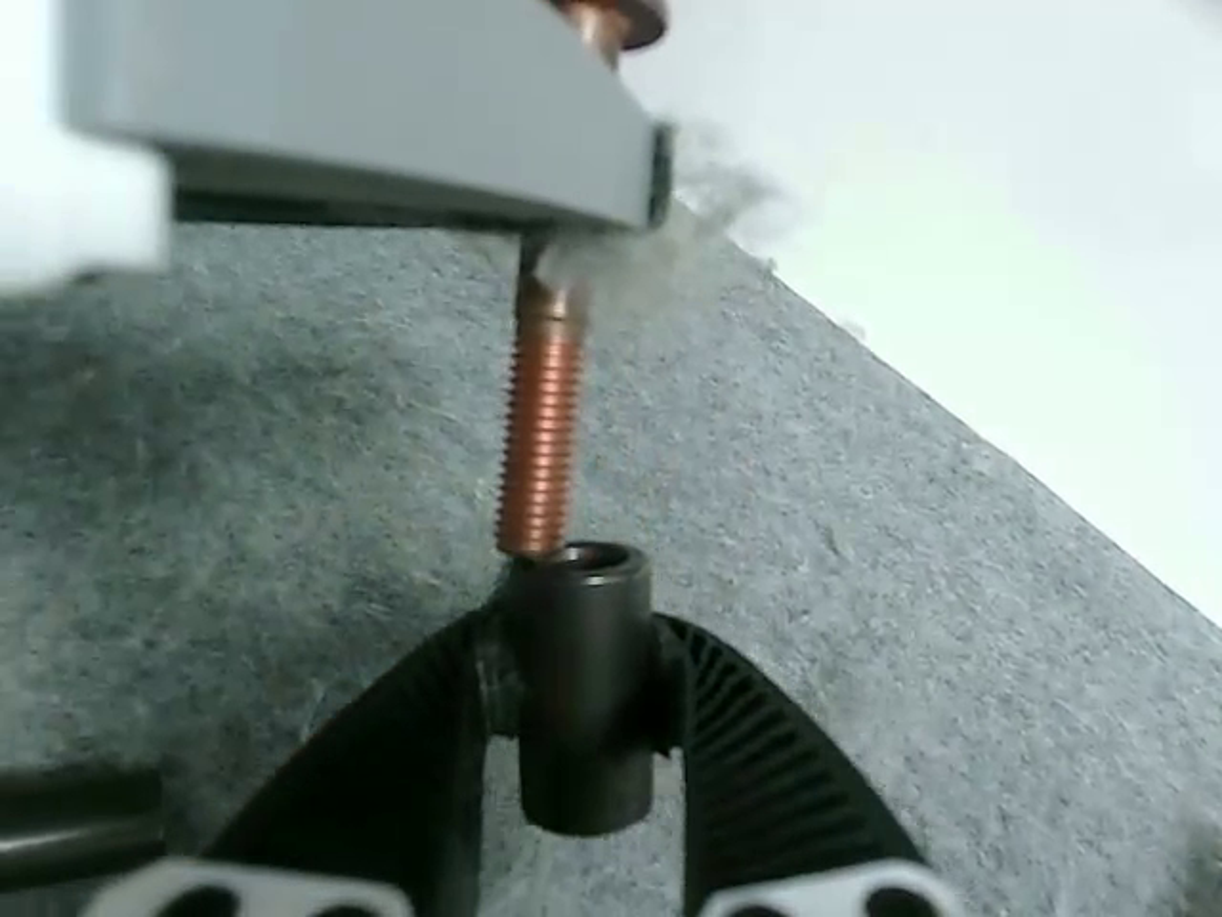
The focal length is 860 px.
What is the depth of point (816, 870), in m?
0.080
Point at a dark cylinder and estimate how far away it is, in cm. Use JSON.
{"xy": [579, 612], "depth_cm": 10.5}
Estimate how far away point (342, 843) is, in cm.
7.8
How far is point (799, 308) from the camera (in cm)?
46.2
